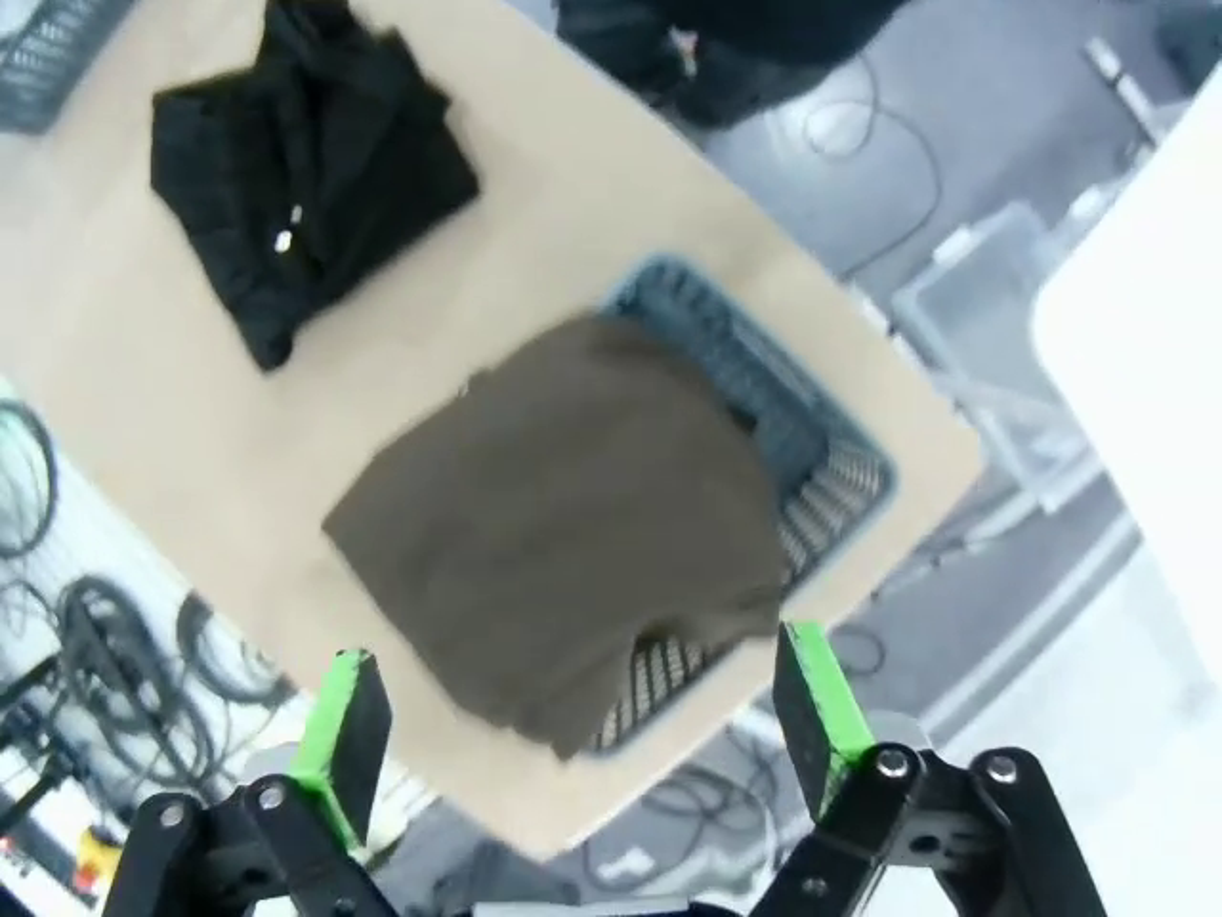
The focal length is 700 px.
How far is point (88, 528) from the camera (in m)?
0.734
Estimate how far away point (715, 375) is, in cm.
53.3
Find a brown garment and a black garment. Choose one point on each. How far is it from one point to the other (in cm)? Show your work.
Brown garment: at (583, 507), depth ≈ 34.4 cm
Black garment: at (302, 163), depth ≈ 43.0 cm
Gap in the image plane ≈ 31.7 cm
Depth gap = 43.0 - 34.4 = 8.6 cm
Straight-line distance = sqrt(gap in the image plane^2 + depth gap^2) = sqrt(31.7^2 + 8.6^2) = 32.8 cm
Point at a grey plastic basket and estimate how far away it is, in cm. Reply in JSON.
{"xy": [833, 478], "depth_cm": 50.9}
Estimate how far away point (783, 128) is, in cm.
129.3
